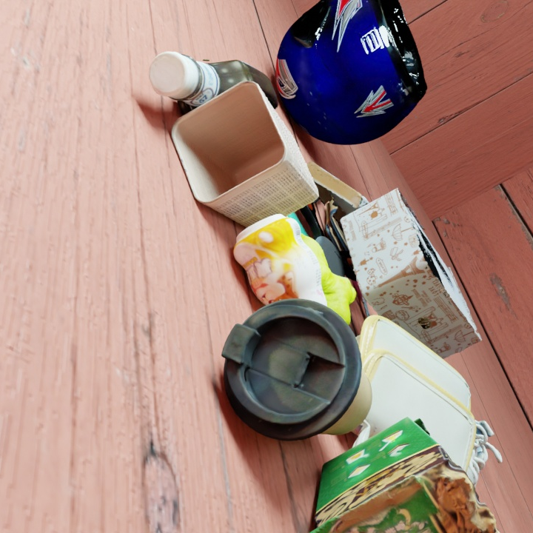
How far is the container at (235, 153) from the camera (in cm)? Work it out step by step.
Edge pixels: (224, 91), (285, 215)
Real size across the line of sight ≈ 12.7 cm
Apparent size = √((285 − 224)² + (215 − 91)²) = 138 px
Focal length ≈ 680 px
Depth = focal length × real size ÷ apparent size = 680 × 12.7 ÷ 138 = 62.6 cm
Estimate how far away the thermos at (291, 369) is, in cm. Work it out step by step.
Edge pixels: (291, 299), (291, 440)
Real size across the line of sight ≈ 10.1 cm
Apparent size = 440 − 299 = 141 px
Depth = focal length × real size ÷ apparent size = 680 × 10.1 ÷ 141 = 48.7 cm
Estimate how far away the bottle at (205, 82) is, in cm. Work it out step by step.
Edge pixels: (149, 78), (276, 95)
Real size across the line of sight ≈ 12.2 cm
Apparent size = √((276 − 149)² + (95 − 78)²) = 128 px
Depth = focal length × real size ÷ apparent size = 680 × 12.2 ÷ 128 = 64.8 cm
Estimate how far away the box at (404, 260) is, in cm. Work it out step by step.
Edge pixels: (309, 163), (480, 340)
Real size across the line of sight ≈ 30.0 cm
Apparent size = √((480 − 309)² + (340 − 163)²) = 246 px
Depth = focal length × real size ÷ apparent size = 680 × 30.0 ÷ 246 = 82.9 cm
